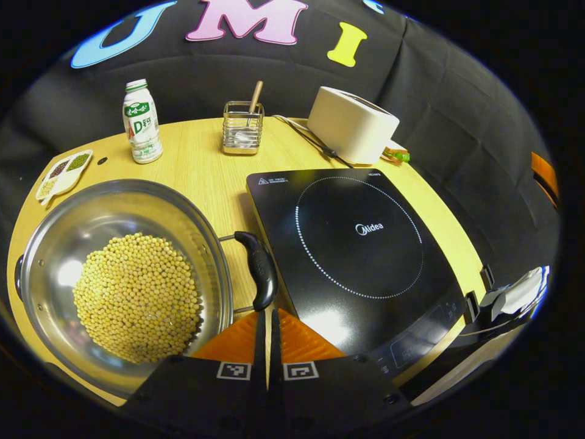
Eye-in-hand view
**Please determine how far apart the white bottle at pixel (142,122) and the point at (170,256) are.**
27.3cm

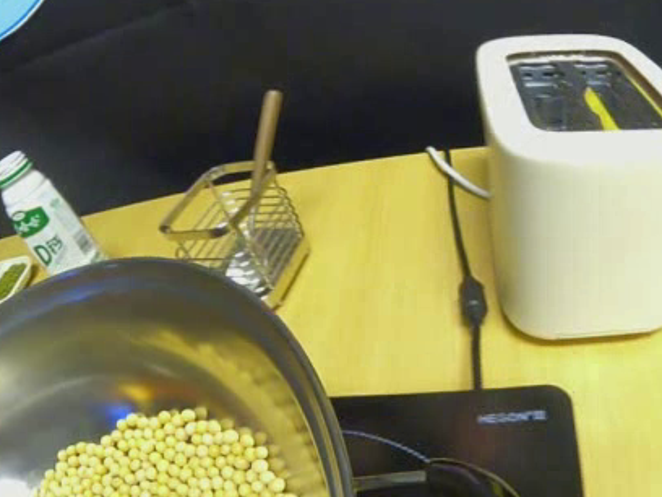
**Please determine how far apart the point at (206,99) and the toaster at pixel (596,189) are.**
60.7cm

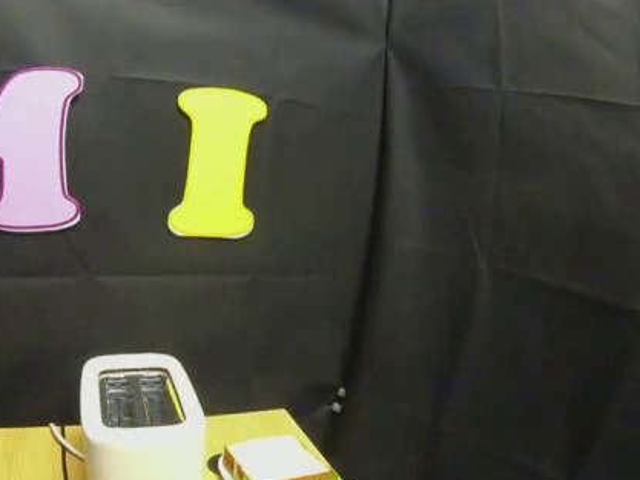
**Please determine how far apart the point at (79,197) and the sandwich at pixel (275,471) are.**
59.4cm

